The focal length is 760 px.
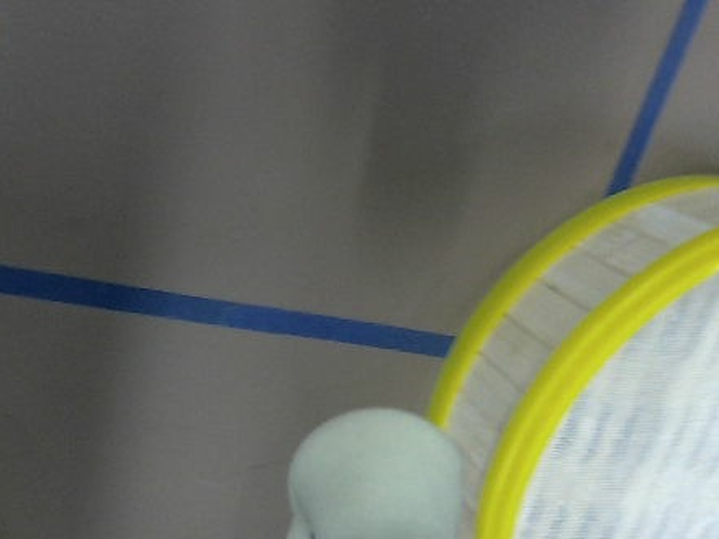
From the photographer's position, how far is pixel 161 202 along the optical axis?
0.846 ft

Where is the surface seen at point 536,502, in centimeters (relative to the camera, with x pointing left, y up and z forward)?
(-6.0, -7.9, 26.0)

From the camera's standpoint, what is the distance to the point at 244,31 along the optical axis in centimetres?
25.2

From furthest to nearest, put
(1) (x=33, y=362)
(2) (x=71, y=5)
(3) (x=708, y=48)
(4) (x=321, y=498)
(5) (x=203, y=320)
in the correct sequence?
1. (3) (x=708, y=48)
2. (5) (x=203, y=320)
3. (1) (x=33, y=362)
4. (2) (x=71, y=5)
5. (4) (x=321, y=498)

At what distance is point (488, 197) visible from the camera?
0.310 metres

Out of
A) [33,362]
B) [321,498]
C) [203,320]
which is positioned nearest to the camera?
[321,498]

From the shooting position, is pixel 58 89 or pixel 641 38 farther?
pixel 641 38

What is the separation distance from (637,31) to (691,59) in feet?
0.107

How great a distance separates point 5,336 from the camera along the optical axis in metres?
0.250

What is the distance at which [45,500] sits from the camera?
0.899 feet

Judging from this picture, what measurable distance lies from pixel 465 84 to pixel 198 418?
0.536ft

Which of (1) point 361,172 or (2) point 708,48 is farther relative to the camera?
(2) point 708,48

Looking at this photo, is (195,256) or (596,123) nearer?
(195,256)

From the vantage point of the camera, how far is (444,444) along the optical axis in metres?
0.163

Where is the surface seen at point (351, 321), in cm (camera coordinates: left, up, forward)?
(0.3, -2.1, 30.2)

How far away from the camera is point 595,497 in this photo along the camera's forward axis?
10.71 inches

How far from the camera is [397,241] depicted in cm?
30.0

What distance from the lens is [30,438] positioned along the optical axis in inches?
10.41

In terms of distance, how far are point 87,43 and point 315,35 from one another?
7.6 cm

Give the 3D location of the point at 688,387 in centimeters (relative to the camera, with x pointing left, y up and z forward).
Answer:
(-11.6, -4.2, 27.4)

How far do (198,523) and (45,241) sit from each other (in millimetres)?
134

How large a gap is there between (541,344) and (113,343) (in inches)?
5.84

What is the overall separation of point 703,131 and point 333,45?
18.0 cm
